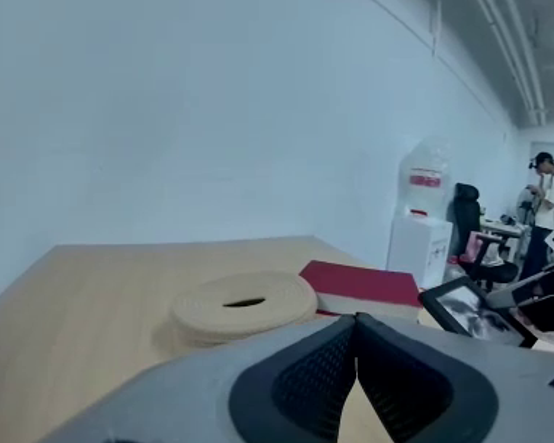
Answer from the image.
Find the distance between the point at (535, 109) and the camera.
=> about 167.2 cm
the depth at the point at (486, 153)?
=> about 180.7 cm
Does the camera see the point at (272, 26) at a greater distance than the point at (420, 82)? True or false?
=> false
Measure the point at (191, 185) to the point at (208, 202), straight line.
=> about 9.0 cm
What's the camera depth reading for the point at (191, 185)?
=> about 81.8 cm
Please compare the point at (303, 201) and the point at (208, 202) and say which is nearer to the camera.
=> the point at (208, 202)
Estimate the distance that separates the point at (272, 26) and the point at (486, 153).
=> about 277.9 cm
